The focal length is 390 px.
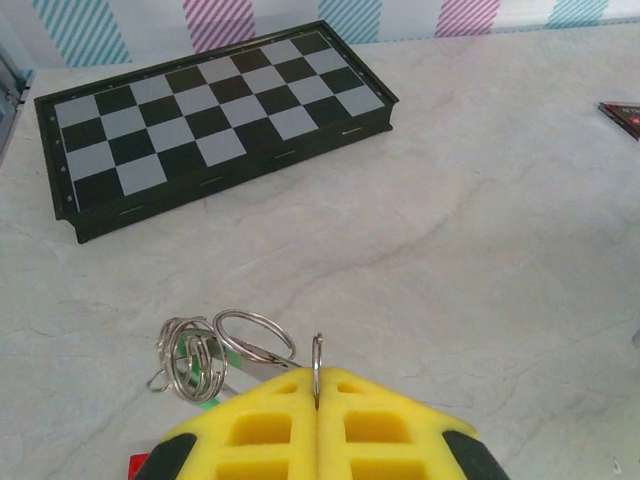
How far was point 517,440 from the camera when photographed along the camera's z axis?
28.8 cm

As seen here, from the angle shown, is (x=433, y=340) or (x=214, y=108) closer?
(x=433, y=340)

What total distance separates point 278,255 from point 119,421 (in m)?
0.184

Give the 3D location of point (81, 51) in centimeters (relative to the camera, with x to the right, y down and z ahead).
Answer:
(-31.3, -25.5, 52.1)

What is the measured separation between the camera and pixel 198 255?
36.9 centimetres

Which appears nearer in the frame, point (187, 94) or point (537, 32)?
point (187, 94)

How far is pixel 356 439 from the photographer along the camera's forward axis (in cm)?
7.3

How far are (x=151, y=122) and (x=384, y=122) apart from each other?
0.826 ft

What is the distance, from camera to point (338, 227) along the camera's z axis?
38.7 centimetres

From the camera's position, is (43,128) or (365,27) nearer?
(43,128)

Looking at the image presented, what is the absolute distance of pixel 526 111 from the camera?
1.577ft

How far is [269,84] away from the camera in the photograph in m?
0.440

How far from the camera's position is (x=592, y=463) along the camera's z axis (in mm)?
281

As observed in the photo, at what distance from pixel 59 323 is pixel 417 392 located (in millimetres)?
304

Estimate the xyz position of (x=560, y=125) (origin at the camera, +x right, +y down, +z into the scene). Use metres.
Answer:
(0.296, -0.140, 0.468)

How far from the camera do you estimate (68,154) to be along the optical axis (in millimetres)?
382

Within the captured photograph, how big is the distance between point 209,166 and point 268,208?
0.070 meters
